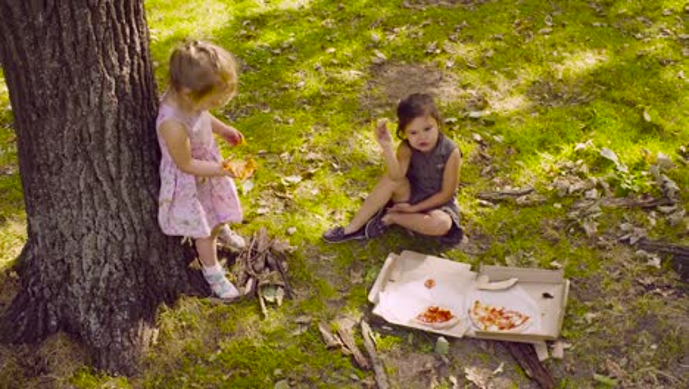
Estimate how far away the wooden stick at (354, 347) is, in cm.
430.1
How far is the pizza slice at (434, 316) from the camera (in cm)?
441.8
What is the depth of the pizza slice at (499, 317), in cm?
441.0
